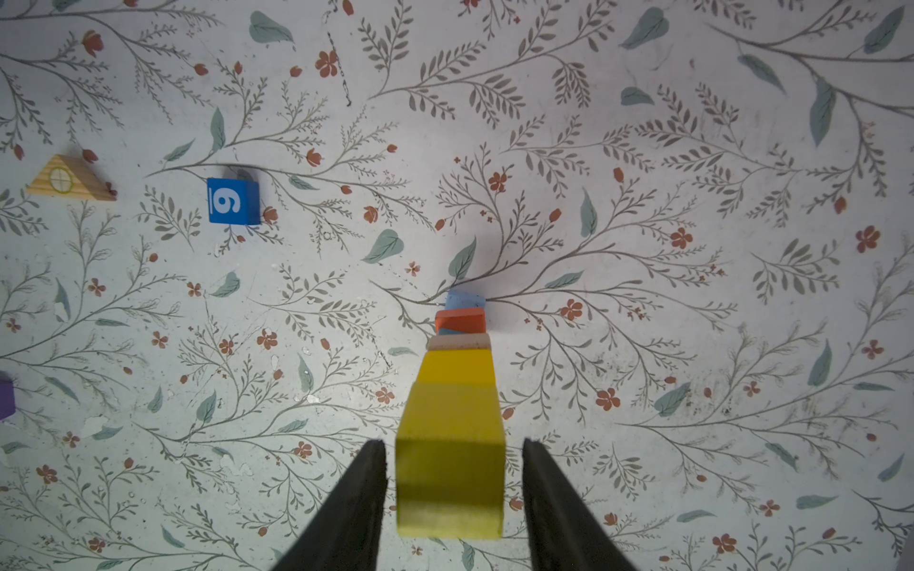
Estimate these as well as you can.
Prompt: Work out how the tool tip must move in its own frame to touch the yellow-green block at (452, 433). (in inches)
Response: right 0.0, up 0.5, back 0.0

Prompt: how far forward along the approach axis is the blue cube at (233, 197) relative to the finger tips
(in inches) Number only.
Response: 6.6

Prompt: how far left-right is the blue cube at (233, 197) relative to the hand
(in inches)
Response: left 6.1

